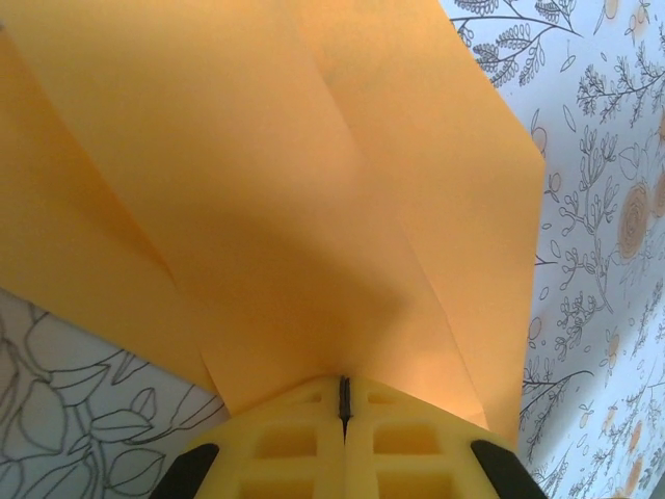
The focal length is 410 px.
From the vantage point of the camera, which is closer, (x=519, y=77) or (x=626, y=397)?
(x=519, y=77)

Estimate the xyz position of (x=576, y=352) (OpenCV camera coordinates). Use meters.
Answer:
(0.109, 0.047, 0.182)

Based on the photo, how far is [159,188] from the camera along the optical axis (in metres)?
0.065

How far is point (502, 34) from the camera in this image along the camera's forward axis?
11.3cm

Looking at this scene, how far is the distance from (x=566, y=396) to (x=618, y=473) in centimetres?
13.0

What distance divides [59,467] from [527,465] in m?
0.175

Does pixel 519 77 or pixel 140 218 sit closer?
pixel 140 218

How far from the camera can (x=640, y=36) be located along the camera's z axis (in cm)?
16.9

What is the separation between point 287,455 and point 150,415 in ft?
0.082

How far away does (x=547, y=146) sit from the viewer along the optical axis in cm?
13.7

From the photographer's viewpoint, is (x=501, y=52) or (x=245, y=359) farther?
(x=501, y=52)

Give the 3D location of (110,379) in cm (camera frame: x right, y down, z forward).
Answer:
(-3.7, 2.1, 6.6)

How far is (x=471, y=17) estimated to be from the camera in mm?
104

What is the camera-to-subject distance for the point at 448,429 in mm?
66

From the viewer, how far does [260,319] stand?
80 millimetres

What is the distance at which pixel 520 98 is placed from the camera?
0.123m

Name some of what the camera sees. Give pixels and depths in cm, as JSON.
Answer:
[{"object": "paper", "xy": [260, 187], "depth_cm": 7.5}]
